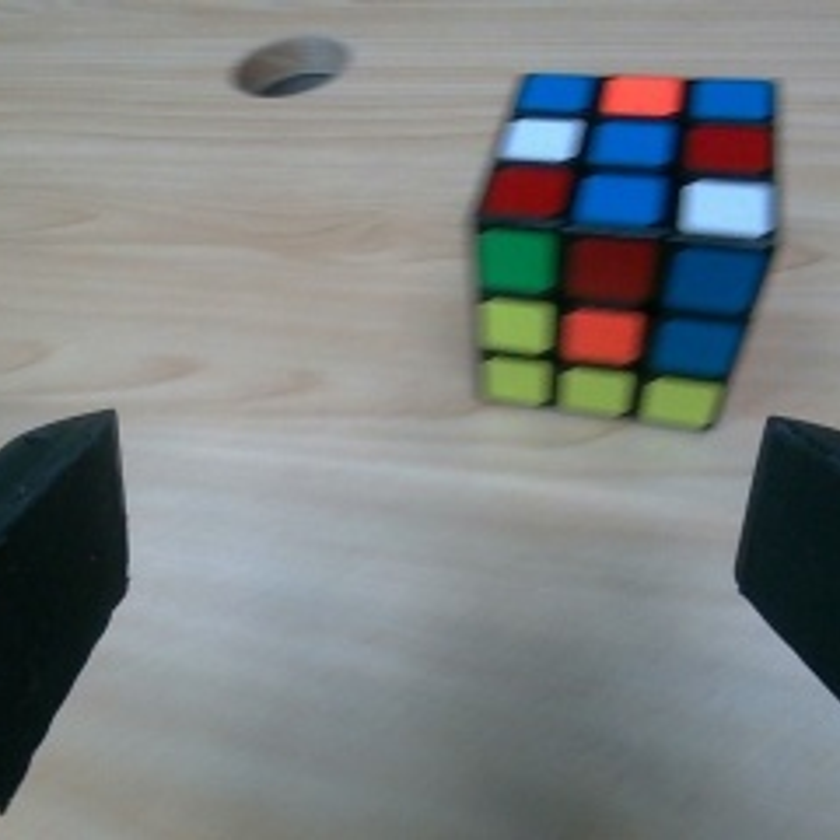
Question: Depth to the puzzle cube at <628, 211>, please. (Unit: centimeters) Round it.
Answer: Approximately 14 cm.

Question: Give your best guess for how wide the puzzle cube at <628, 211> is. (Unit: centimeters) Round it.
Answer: Approximately 5 cm.

